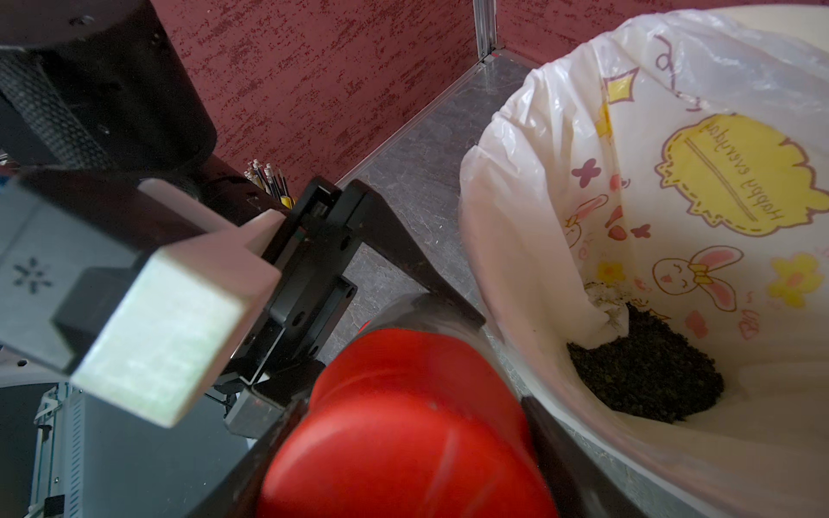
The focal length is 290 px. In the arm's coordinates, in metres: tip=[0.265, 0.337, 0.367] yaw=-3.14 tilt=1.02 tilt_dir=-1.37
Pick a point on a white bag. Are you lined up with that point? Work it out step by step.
White bag: pixel (646, 169)
Going straight down, the gripper lands at: (411, 419)
Gap right in the image ≈ 0.156 m
Gap up in the image ≈ 0.164 m
Image right, in the arm's axes = (cos(yaw), sin(yaw)) = (cos(-3.14), sin(-3.14)) = (-1.000, -0.002)
Image up, in the arm's axes = (-sin(yaw), cos(yaw)) = (0.002, -1.000)
Move = gap right × image right + gap up × image up = 0.156 × (-1.000, -0.002) + 0.164 × (0.002, -1.000) = (-0.156, -0.164) m
Target = tip + move = (0.265, 0.337) + (-0.156, -0.164) = (0.109, 0.173) m
Length of the move = √((-0.156)² + (-0.164)²) = 0.226 m
Lined up (within 0.02 m)? 0.226 ≥ 0.02, so no
